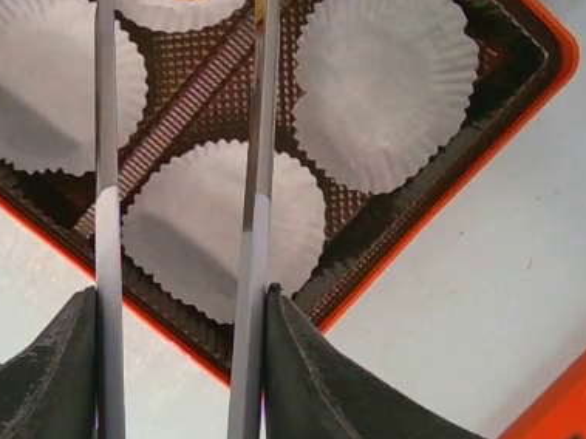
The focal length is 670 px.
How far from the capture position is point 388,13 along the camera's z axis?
1.008ft

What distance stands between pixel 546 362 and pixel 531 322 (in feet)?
0.08

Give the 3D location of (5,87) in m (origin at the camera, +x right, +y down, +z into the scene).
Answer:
(-0.135, -0.062, 0.297)

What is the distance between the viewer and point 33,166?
11.34 inches

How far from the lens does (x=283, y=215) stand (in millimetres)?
318

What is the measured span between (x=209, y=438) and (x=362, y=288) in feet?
0.45

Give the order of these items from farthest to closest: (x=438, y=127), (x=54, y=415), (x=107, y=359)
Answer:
(x=438, y=127), (x=107, y=359), (x=54, y=415)

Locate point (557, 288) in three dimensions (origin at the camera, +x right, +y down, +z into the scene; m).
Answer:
(0.132, 0.035, 0.361)

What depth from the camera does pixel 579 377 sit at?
36.7 cm

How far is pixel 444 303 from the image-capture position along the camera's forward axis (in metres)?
0.36

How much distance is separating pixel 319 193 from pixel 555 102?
12.2 centimetres

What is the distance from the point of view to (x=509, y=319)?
0.36 meters

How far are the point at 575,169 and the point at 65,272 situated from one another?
25.8 centimetres

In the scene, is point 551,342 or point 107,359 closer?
point 107,359

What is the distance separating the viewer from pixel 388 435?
77 millimetres

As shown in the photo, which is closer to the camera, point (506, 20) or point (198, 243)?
point (506, 20)

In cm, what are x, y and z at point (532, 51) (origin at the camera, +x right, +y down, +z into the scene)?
(9.5, -6.8, 28.7)

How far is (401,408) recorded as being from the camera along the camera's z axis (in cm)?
8.7

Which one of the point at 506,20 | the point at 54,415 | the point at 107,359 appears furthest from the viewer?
the point at 506,20

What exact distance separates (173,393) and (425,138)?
182 mm

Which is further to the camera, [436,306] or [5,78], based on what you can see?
[436,306]

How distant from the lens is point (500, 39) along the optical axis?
0.974 feet

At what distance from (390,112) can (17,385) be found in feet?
0.85
